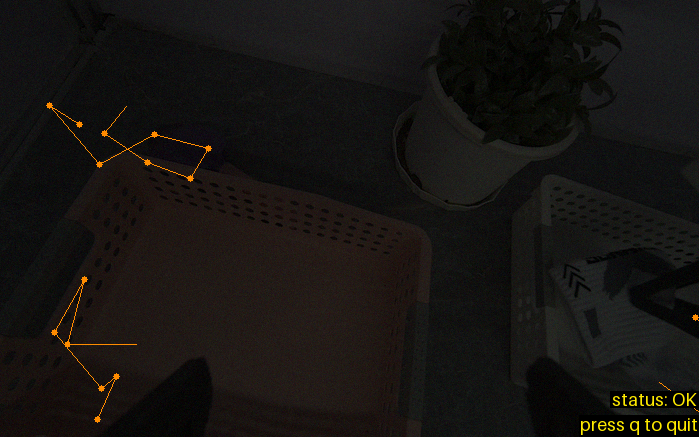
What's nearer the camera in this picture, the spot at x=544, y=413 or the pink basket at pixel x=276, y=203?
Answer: The spot at x=544, y=413
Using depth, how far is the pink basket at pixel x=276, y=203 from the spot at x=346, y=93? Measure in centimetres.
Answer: 22.7 cm
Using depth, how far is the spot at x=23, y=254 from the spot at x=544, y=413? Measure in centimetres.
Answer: 43.5 cm
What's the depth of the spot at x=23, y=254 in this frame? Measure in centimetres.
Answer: 32.8 cm
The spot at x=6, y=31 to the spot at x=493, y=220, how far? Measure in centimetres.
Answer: 62.5 cm
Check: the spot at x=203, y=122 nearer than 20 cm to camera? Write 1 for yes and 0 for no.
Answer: 0
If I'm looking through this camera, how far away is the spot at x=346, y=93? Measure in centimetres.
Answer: 46.9 cm
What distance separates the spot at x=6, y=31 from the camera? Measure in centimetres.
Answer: 38.0 cm
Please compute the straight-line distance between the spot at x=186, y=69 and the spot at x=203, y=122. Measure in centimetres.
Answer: 9.0 cm
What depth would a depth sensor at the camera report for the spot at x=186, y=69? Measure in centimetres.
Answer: 44.0 cm
